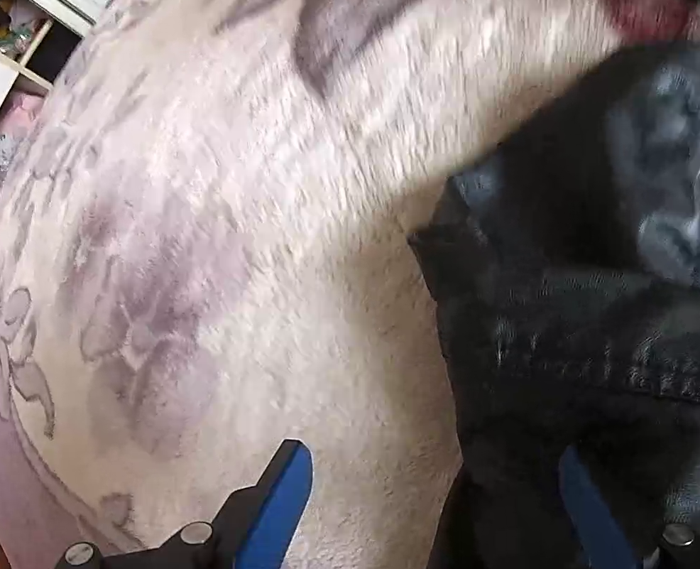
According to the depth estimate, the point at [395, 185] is 191 mm from the camera.
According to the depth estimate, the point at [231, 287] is 215 mm from the camera.
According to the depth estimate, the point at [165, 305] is 235 mm from the camera.
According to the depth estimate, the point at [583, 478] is 82 mm from the camera.
